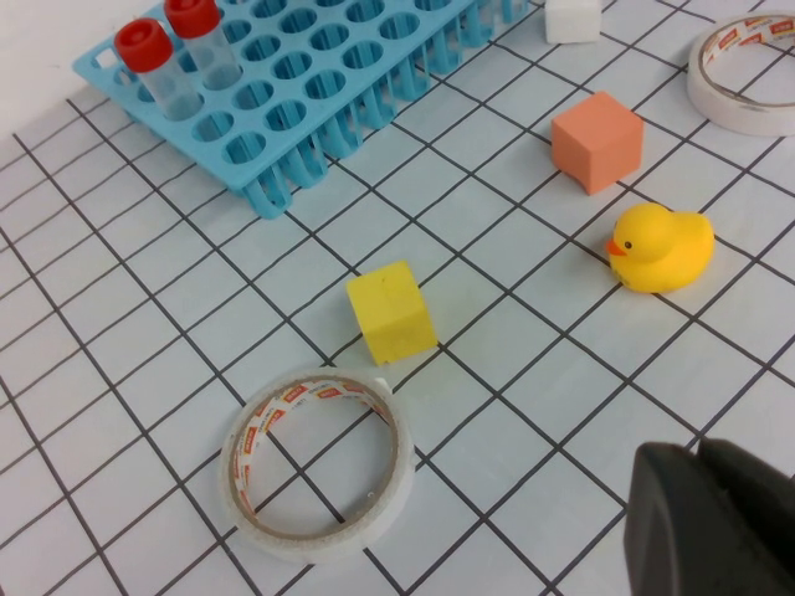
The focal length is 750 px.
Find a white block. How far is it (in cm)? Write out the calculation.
Pixel: (574, 19)
Edge pixels: (545, 22), (600, 22)
Apparent span = 600 − 545 = 55 px
Real span ≈ 3.6 cm
Distance from the camera = focal length × real span / apparent span = 750 × 3.6 / 55 = 49.1 cm
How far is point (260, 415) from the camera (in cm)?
37.6
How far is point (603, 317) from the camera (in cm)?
38.8
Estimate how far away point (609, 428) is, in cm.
35.1
